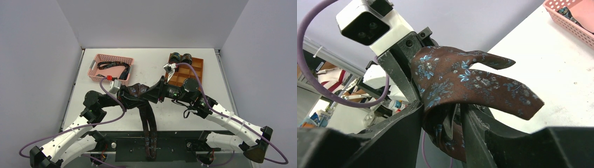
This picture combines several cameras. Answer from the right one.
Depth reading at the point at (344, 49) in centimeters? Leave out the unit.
61
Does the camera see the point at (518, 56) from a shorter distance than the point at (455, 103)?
no
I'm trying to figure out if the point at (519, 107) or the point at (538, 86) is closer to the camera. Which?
point at (519, 107)
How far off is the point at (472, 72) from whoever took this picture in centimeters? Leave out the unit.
12
